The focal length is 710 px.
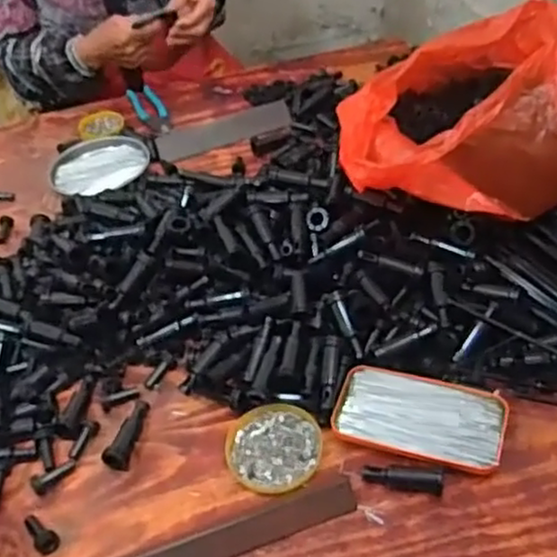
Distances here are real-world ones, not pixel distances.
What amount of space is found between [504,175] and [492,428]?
263 millimetres

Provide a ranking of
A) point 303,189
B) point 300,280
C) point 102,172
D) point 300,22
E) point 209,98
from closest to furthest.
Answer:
point 300,280 < point 303,189 < point 102,172 < point 209,98 < point 300,22

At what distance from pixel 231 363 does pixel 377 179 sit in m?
0.23

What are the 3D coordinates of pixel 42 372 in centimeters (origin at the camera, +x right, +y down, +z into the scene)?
(-23.3, 9.3, 70.8)

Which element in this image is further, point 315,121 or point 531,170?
point 315,121

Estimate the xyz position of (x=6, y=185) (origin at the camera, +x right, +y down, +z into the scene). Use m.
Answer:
(-0.376, -0.128, 0.991)

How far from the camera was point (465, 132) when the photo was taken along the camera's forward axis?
2.206 ft

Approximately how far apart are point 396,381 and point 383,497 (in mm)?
115

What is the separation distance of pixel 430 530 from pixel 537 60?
0.46 m

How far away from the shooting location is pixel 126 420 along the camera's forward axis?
650 millimetres

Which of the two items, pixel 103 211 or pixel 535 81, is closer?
pixel 535 81

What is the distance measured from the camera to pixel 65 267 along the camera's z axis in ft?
2.55

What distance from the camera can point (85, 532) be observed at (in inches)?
23.26

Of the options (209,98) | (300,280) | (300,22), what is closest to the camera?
(300,280)

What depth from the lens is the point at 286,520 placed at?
22.57 inches

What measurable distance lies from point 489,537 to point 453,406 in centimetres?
12.0

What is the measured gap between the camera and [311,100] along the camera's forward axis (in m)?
1.02

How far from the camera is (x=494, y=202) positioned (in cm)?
71.9

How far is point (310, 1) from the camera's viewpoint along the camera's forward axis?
1979mm

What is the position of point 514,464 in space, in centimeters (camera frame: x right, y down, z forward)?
(20.0, 15.8, 59.1)

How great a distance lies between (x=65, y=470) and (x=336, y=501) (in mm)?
247

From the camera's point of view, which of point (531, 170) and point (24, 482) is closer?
point (24, 482)

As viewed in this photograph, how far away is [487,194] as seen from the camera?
722 millimetres
